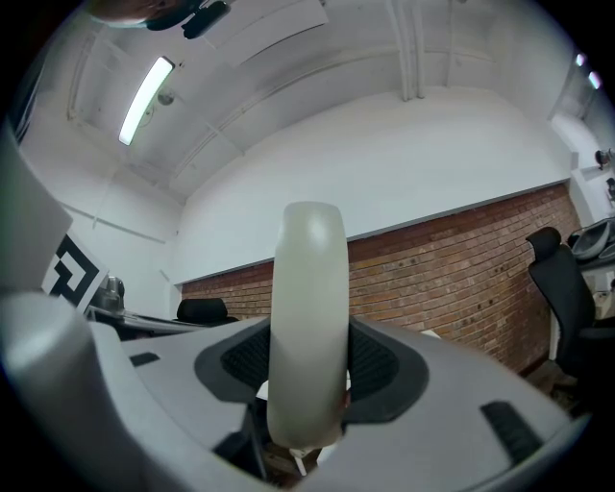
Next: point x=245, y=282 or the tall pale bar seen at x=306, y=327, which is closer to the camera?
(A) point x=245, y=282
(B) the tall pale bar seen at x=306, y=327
B
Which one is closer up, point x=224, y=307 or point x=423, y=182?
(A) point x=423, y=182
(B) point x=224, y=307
A
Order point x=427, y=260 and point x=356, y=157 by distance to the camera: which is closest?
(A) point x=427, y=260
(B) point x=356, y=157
A
